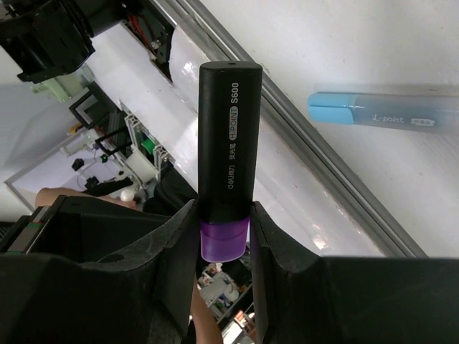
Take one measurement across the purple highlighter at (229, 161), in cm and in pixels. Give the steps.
Physical span: about 2.5 cm
Endpoints: (197, 160), (255, 162)
Span in pixels = sqrt((255 - 197)^2 + (162 - 160)^2) = 58 px
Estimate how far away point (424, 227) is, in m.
0.250
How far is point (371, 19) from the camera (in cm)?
16.6
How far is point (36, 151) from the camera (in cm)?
270.9
